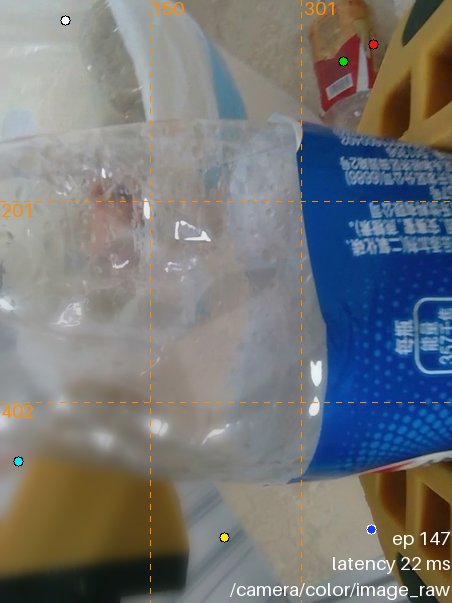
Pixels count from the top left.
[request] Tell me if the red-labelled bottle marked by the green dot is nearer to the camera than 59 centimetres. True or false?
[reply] True
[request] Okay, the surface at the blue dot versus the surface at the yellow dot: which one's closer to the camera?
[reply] The surface at the blue dot
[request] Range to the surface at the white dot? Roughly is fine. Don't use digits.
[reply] Twenty-six centimetres
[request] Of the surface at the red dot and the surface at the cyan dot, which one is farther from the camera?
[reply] The surface at the cyan dot
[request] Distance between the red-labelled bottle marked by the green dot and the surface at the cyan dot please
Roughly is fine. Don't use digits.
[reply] Sixty-eight centimetres
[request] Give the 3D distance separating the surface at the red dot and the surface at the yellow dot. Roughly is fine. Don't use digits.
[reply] Seventy-three centimetres
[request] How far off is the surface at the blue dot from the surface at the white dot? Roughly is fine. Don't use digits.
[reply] Sixty centimetres
